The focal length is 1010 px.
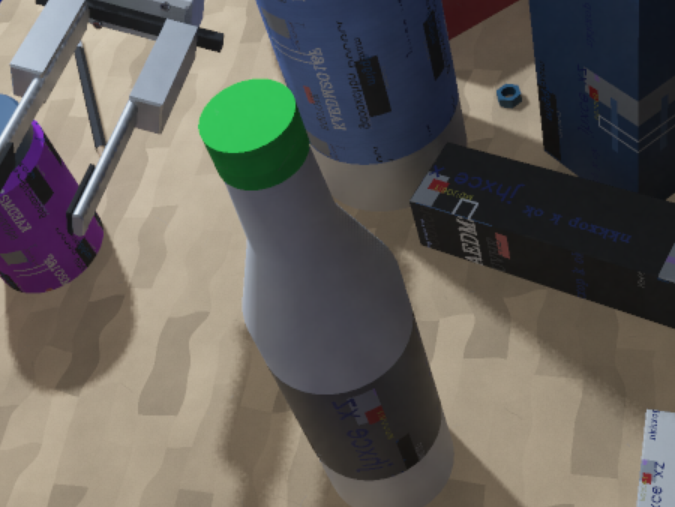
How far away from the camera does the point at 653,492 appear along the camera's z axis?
0.411 meters

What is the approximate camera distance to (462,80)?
613 mm

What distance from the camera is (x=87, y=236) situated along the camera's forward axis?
1.894ft

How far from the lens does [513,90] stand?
1.944 ft

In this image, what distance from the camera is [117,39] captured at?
717 mm

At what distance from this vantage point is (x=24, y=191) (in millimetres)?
525

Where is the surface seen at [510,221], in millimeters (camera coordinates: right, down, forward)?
(83, -16, 493)

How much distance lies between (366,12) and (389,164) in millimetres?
101

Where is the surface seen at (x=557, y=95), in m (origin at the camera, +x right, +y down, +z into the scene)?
(0.110, -0.080, 0.515)

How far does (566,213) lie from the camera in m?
0.488

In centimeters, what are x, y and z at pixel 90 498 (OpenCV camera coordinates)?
(-12.3, 12.2, 49.8)

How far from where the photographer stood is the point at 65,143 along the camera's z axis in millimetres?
663

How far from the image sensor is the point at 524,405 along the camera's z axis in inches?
18.78
